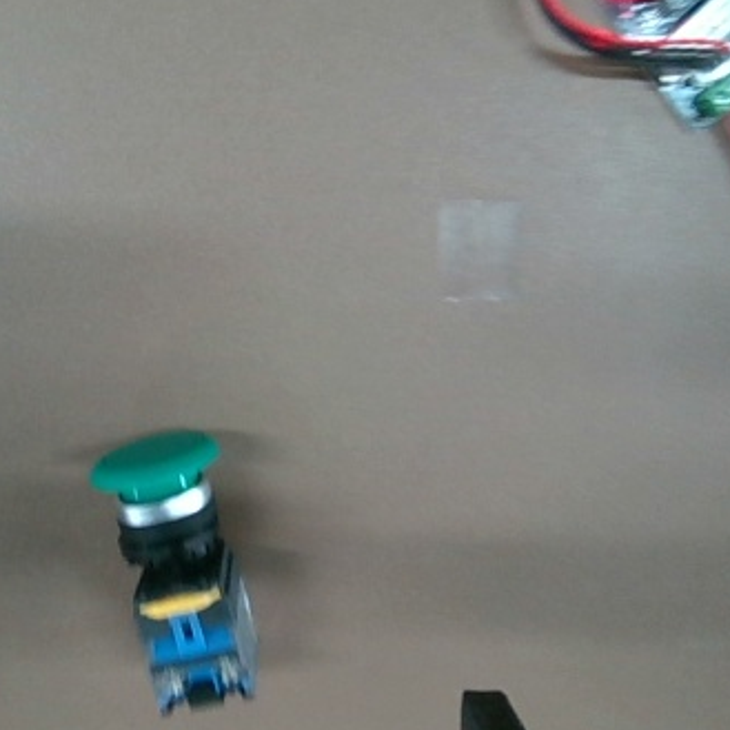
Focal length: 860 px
I want a half-size crop that includes the part of the small circuit board at pixel 704,7. Which half do I discard, right or left? Format: JSON
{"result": "left"}
Which half, bottom or top, does the small circuit board at pixel 704,7 occupy after the frame is given a three-quarter turn clockwise? Format: JSON
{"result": "top"}
